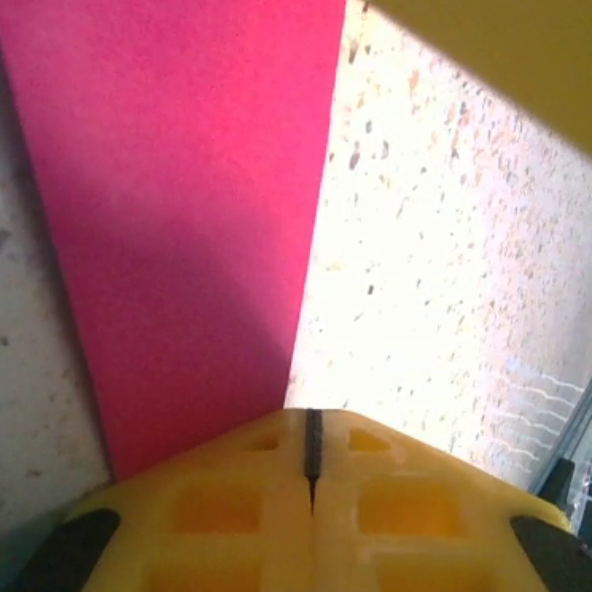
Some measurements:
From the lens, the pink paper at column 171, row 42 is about 58 millimeters away.
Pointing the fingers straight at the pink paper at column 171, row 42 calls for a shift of 14 millimeters to the left and 61 millimeters up.
